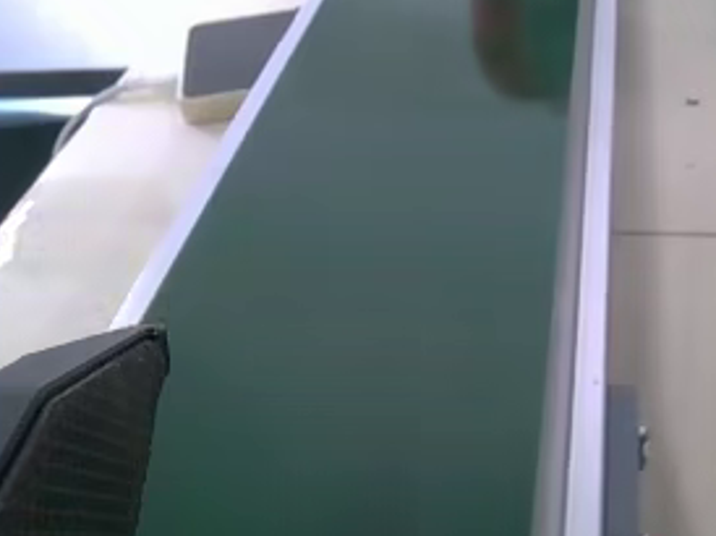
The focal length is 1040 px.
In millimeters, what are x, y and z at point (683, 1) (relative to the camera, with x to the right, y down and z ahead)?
(143, -117, 443)

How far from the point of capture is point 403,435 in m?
0.168

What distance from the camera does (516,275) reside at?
198mm

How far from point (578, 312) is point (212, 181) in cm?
9.3

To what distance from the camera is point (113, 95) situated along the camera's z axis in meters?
0.467

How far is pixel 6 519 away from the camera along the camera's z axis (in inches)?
2.69

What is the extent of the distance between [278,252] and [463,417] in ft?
0.198

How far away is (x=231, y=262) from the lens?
21.1cm

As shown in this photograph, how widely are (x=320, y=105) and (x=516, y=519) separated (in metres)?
0.138

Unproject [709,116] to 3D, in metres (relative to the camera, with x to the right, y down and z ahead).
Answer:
(0.127, -0.055, 0.365)

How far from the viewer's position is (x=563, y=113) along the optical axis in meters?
0.248

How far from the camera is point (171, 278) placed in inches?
8.23

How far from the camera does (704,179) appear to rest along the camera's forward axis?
335mm

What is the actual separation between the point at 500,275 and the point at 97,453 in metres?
0.124

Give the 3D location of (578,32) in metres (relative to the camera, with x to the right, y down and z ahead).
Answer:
(0.062, -0.066, 0.285)

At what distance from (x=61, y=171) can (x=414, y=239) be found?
0.249 metres

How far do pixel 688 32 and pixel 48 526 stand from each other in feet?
1.301

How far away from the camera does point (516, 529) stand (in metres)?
0.151
